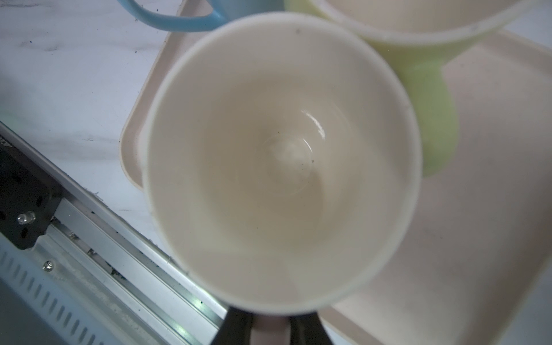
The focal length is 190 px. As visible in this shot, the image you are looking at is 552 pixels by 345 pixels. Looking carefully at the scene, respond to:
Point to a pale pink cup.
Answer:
(281, 160)

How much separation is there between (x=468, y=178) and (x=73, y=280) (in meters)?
0.354

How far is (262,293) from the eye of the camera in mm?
60

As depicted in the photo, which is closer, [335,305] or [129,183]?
[335,305]

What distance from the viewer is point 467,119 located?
138 mm

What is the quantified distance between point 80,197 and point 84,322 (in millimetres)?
113

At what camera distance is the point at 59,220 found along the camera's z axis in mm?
196

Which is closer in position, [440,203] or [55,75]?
[440,203]

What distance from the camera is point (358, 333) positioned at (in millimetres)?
145

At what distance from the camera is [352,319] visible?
0.149m

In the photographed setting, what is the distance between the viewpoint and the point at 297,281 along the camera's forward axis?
0.065 m

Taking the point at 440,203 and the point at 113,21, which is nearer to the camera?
the point at 440,203

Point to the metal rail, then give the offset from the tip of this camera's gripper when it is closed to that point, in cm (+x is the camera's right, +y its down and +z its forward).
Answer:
(99,247), offset (-16.7, 2.4, 9.3)

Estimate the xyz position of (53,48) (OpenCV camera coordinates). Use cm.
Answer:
(-22.3, -11.2, 19.8)

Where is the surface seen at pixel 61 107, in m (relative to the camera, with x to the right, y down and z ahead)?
(-0.211, -0.054, 0.195)

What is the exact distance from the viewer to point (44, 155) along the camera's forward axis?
0.651 feet

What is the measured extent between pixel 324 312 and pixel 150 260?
158 mm

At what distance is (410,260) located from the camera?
143 millimetres

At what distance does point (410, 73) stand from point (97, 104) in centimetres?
25.0
